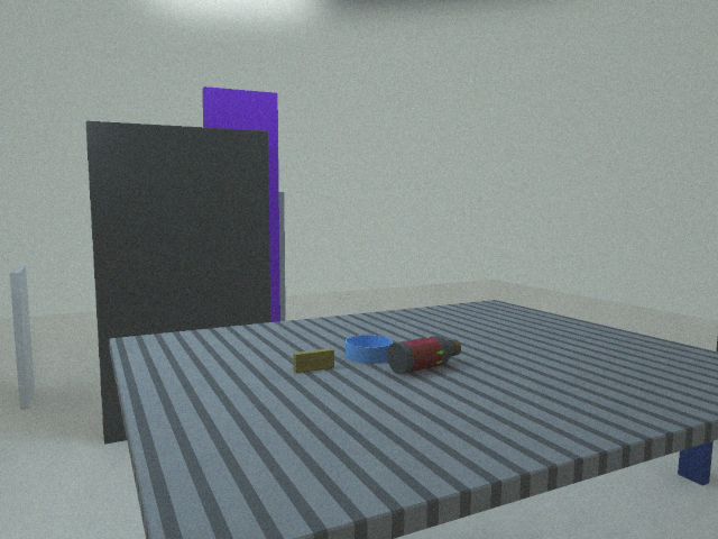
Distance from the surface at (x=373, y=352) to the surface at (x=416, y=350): 10 centimetres
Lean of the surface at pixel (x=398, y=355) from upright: 1°
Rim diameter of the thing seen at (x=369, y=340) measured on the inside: 9 centimetres
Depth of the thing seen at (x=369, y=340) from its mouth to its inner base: 3 centimetres
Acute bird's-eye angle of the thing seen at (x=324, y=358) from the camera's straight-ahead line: 61°
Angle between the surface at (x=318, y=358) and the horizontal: 89°
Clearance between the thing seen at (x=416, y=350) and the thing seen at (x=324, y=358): 9 centimetres
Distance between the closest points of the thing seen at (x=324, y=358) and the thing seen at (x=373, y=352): 5 centimetres
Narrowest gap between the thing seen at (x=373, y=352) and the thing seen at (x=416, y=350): 3 centimetres
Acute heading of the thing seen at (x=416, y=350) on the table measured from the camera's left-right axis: 35°
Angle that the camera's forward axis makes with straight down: 83°
